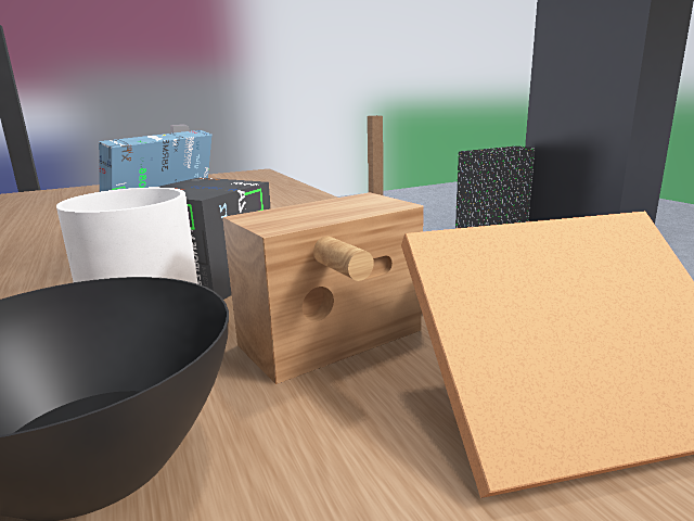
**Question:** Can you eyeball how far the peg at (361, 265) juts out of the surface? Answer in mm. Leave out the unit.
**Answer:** 33

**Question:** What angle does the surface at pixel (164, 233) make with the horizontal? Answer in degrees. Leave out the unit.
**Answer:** 90

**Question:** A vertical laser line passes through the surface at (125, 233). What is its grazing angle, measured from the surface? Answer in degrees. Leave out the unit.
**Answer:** 0

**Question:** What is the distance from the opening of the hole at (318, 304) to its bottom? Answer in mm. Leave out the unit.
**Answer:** 11

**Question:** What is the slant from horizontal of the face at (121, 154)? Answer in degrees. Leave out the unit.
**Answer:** 74

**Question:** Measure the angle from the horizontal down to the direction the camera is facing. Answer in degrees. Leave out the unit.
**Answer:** 19

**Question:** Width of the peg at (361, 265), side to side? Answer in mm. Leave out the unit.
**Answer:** 15

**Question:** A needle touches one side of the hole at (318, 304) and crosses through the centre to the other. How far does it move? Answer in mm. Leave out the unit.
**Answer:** 20

